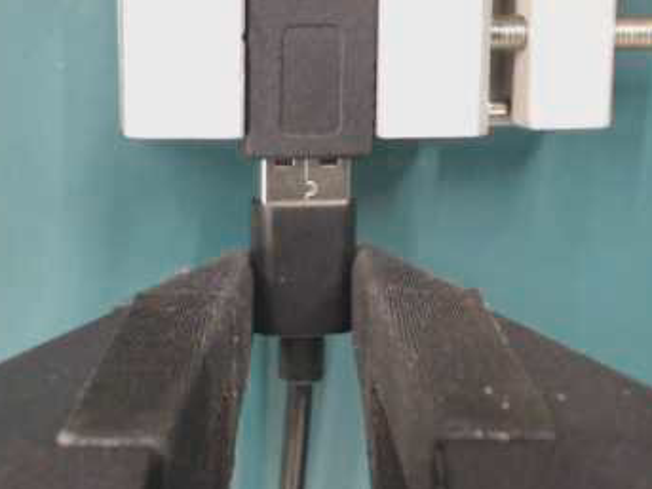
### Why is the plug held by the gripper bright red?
It isn't red; it's black.

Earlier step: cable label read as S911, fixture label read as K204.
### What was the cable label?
S911

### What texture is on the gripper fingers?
Fine ridged lines

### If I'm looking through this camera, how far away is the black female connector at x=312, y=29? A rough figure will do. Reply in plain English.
Depth: 16 centimeters.

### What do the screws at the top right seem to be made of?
Metal

